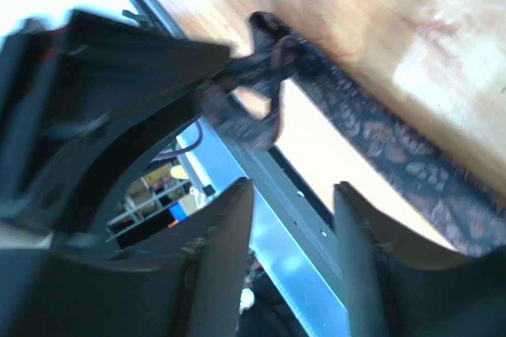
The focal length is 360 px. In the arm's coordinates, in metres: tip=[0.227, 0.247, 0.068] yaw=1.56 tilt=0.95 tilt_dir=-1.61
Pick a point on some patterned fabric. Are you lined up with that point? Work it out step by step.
Patterned fabric: at (478, 220)
Going straight down, the gripper lands at: (386, 126)
Offset right in the picture ≈ 0.055 m
Offset up in the picture ≈ -0.008 m
Picture right, in the arm's axes = (cos(yaw), sin(yaw)) = (cos(1.56), sin(1.56)) = (0.011, 1.000)
Picture up, in the arm's axes = (-sin(yaw), cos(yaw)) = (-1.000, 0.011)
Move = offset right × picture right + offset up × picture up = 0.055 × (0.011, 1.000) + (-0.008) × (-1.000, 0.011) = (0.009, 0.055) m
Target = tip + move = (0.227, 0.247) + (0.009, 0.055) = (0.236, 0.302) m
Length of the move = √(0.009² + 0.055²) = 0.056 m
Lined up (within 0.02 m)? 0.056 ≥ 0.02, so no
